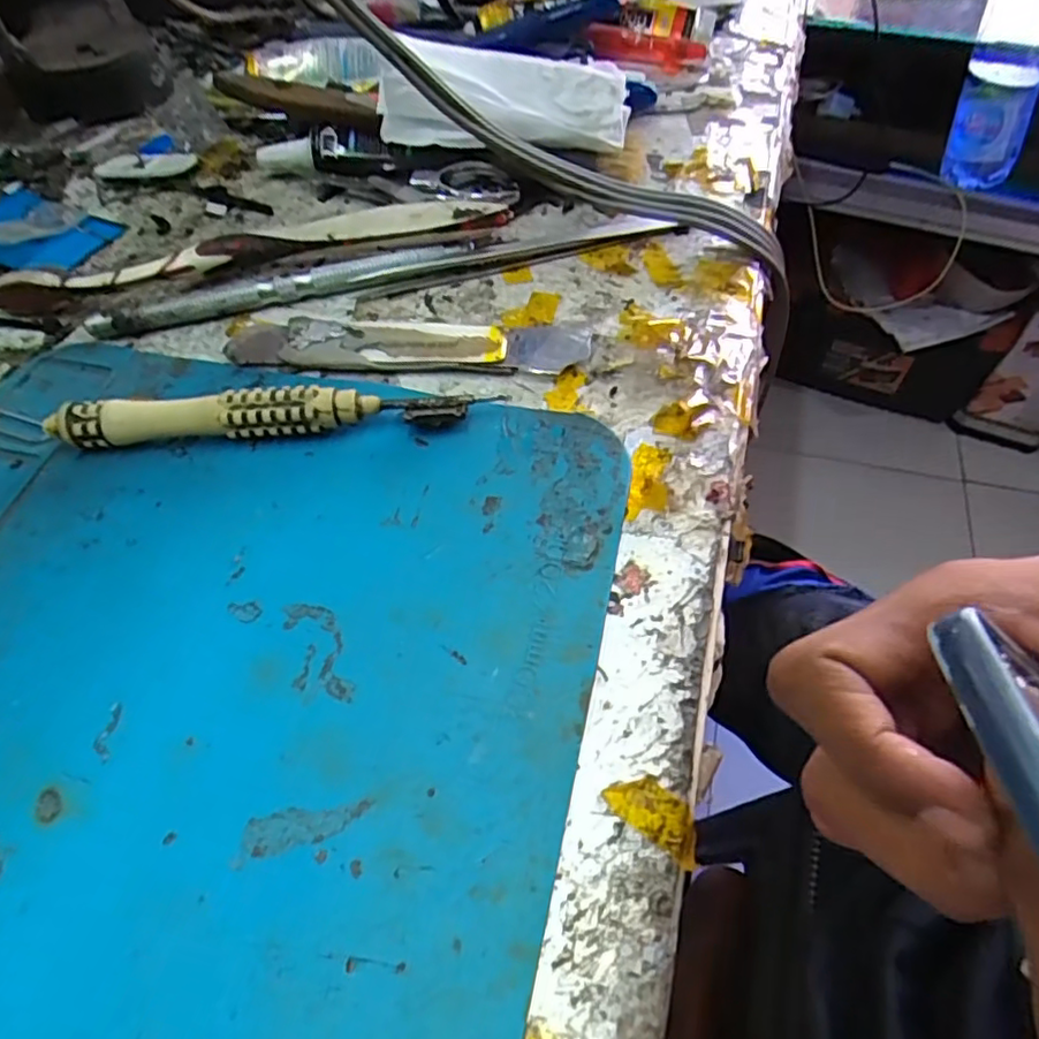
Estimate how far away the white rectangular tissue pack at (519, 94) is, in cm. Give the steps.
Opposite edges: (379, 87), (628, 122)
Real size across the line of sight ≈ 9.6 cm
Size in the image = sqrt((628 - 379)^2 + (122 - 87)^2) = 251 px
Focal length ≈ 680 px
Distance = focal length * real size / size in the image = 680 * 9.6 / 251 = 26.0 cm
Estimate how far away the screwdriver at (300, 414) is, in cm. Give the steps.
Opposite edges: (43, 425), (501, 399)
Real size across the line of sight ≈ 13.2 cm
Size in the image = sqrt((501 - 43)^2 + (425 - 399)^2) = 459 px
Distance = focal length * real size / size in the image = 680 * 13.2 / 459 = 19.6 cm
